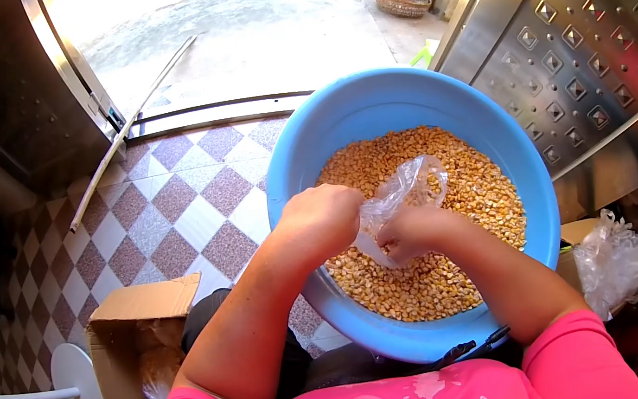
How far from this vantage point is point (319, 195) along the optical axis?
1.011ft

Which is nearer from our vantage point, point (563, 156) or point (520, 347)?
point (520, 347)

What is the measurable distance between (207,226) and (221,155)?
259 mm

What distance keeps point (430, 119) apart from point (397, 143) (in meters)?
0.082

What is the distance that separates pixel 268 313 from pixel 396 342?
148mm

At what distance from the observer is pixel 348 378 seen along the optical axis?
0.925 feet

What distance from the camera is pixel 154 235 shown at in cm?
82.1

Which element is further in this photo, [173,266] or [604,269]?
[173,266]

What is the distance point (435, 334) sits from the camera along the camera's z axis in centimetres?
30.0

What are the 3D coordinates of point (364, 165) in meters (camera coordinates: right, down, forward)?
(0.086, -0.064, 0.528)

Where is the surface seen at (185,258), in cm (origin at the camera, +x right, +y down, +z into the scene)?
(-42.0, 17.6, 80.6)

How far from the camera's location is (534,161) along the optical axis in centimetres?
39.1

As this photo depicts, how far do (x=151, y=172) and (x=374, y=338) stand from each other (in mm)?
958

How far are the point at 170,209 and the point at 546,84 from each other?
117.0cm

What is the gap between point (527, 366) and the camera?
0.210 m

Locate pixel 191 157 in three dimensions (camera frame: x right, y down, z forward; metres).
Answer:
(-0.462, -0.149, 0.942)

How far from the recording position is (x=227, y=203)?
88.2 cm

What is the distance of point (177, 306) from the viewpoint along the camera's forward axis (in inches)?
19.11

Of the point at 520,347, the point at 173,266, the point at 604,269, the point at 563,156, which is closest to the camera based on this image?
the point at 520,347

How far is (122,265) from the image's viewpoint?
0.767m

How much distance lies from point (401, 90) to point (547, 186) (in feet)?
0.996

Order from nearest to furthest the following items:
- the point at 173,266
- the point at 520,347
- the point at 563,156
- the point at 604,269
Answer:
1. the point at 520,347
2. the point at 604,269
3. the point at 563,156
4. the point at 173,266
